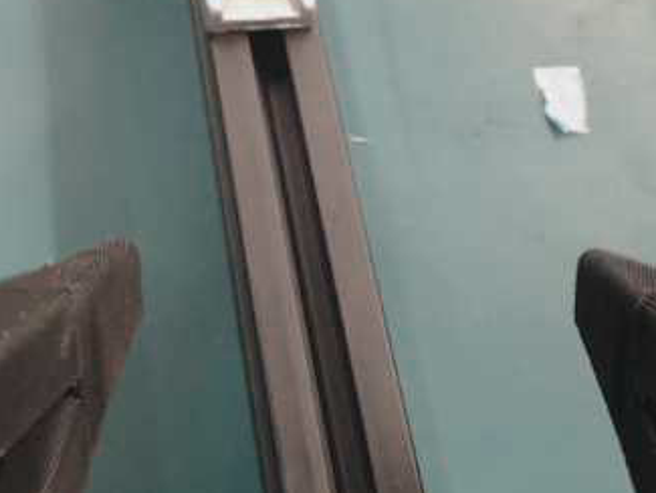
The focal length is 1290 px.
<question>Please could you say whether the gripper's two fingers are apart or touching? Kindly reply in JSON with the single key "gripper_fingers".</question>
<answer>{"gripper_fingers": "apart"}</answer>
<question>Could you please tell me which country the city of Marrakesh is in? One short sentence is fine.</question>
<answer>Marrakesh is in Morocco.</answer>
<question>How far away does the rail at pixel (313,350) sit from the point where this was shot?</question>
<answer>18.9 centimeters</answer>
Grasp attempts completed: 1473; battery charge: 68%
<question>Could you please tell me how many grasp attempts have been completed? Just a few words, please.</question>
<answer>1473 grasp attempts</answer>
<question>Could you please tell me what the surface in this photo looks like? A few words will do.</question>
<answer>A plain, dull teal surface</answer>
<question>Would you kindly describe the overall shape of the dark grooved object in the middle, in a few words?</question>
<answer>Long, straight and narrow</answer>
